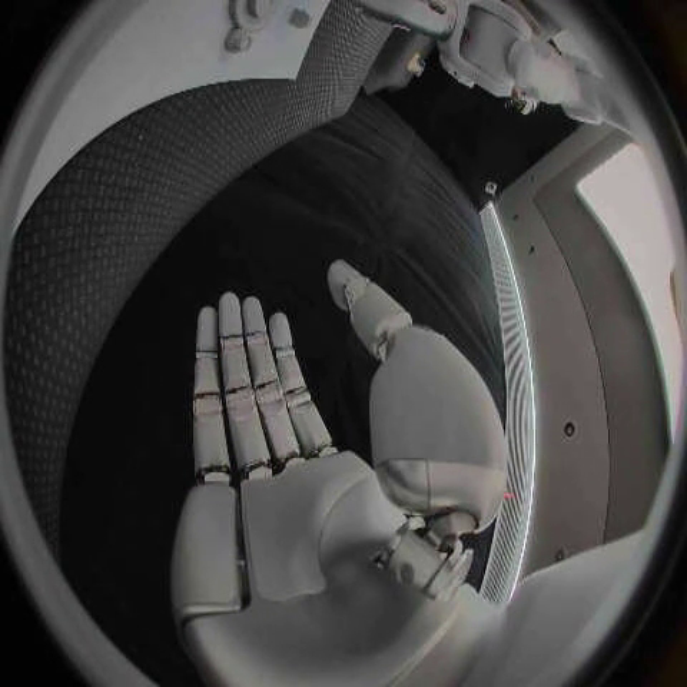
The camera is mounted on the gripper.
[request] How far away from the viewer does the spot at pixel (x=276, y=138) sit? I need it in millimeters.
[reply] Approximately 273 millimeters.
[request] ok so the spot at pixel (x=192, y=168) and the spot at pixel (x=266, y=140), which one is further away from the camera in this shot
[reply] The spot at pixel (x=266, y=140).
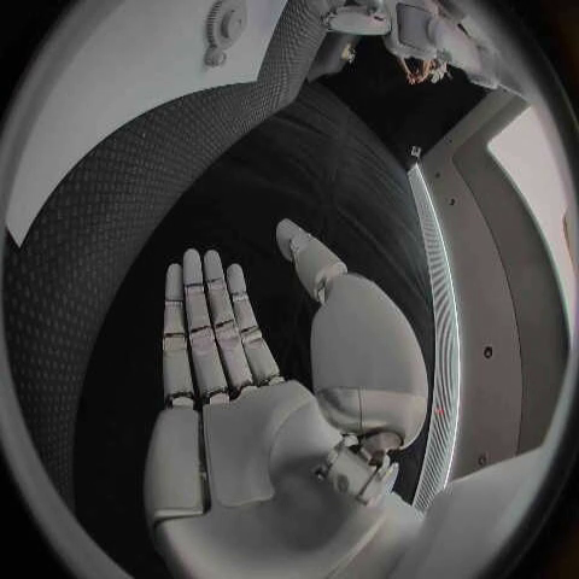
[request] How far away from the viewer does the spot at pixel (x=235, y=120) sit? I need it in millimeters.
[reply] Approximately 257 millimeters.
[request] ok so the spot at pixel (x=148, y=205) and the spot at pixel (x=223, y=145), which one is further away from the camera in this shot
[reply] The spot at pixel (x=223, y=145).
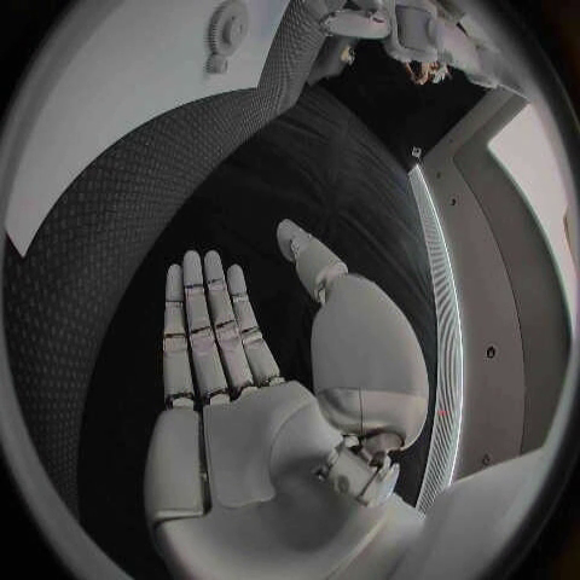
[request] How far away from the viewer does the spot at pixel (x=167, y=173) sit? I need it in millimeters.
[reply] Approximately 163 millimeters.
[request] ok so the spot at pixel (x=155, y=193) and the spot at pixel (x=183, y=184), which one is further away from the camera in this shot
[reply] The spot at pixel (x=183, y=184).
